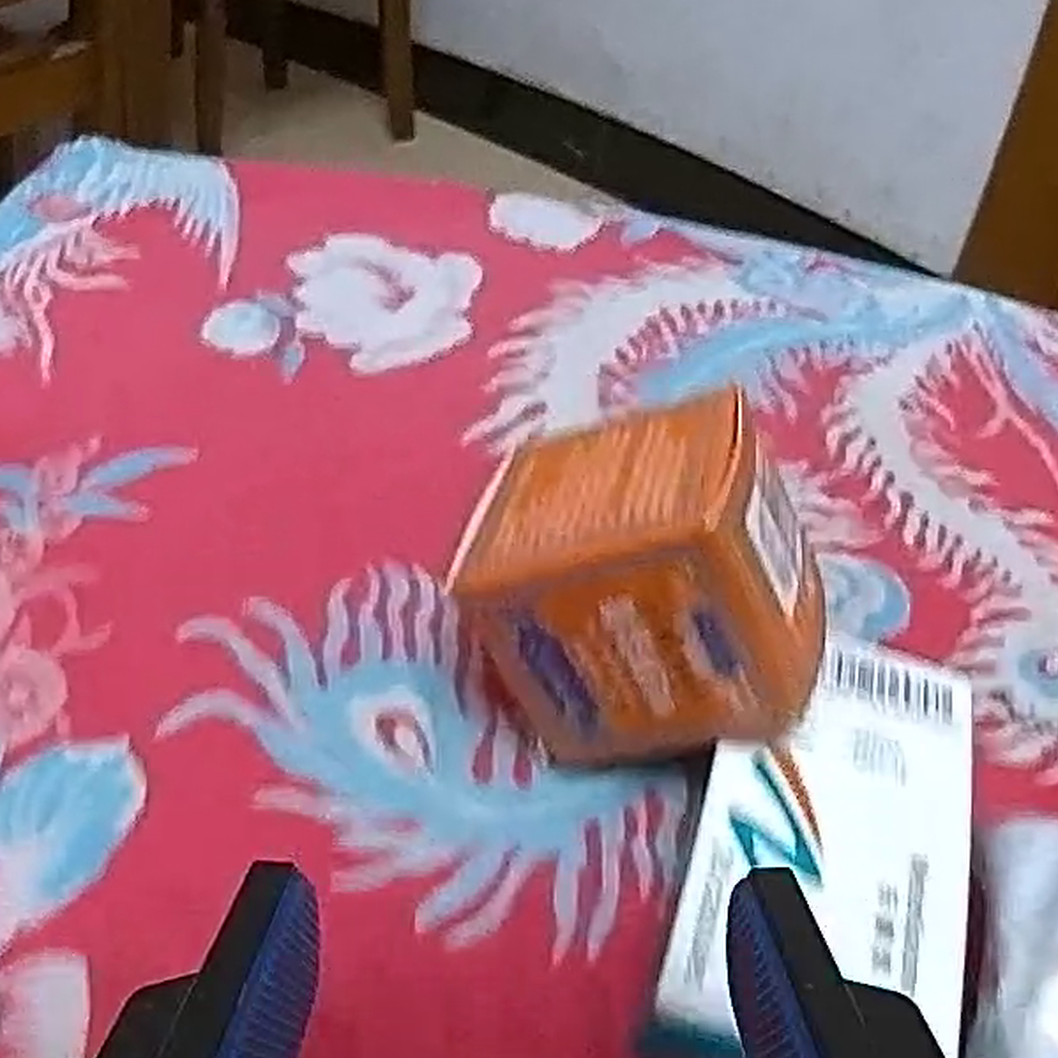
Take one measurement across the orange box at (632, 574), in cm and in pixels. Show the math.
Physical size ≈ 5.9 cm
Edges: (587, 430), (687, 750)
Size in pixels = √((687 - 587)² + (750 - 430)²) = 335 px
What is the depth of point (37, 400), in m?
0.26
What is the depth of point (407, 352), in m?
0.29
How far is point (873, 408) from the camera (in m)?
0.30
